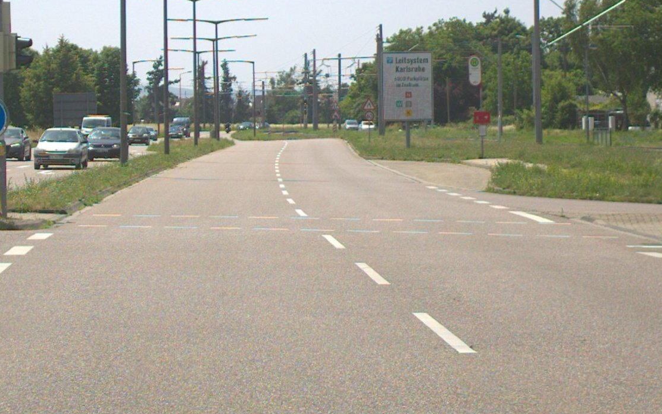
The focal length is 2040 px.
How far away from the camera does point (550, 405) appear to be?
11330mm

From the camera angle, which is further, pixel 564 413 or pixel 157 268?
pixel 157 268

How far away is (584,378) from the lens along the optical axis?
12.5m

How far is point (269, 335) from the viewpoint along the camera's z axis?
1490 cm

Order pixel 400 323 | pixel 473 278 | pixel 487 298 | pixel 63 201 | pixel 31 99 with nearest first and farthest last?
pixel 400 323 < pixel 487 298 < pixel 473 278 < pixel 31 99 < pixel 63 201

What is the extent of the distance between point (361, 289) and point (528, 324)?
3.47 m

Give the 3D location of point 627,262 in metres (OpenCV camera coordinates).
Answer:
(3.35, 0.62, 23.27)

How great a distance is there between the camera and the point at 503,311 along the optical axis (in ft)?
56.4

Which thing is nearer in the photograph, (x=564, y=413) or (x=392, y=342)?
(x=564, y=413)

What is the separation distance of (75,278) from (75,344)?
19.0 feet

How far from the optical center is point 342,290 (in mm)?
18840

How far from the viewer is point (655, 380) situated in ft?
40.5

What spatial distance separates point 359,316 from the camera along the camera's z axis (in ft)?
54.0

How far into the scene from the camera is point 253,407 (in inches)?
434

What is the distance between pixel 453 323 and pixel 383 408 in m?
4.82

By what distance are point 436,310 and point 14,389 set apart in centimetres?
627

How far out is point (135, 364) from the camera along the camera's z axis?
1313cm

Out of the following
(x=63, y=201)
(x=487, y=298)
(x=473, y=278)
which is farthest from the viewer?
(x=63, y=201)

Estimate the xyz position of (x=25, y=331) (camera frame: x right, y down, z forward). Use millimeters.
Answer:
(-2271, 920, 15129)

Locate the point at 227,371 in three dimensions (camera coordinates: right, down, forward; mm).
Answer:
(-637, 1007, 12603)

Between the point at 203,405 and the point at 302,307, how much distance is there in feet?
19.9

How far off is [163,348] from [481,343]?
2266 mm

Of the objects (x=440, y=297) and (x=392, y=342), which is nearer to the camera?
(x=392, y=342)
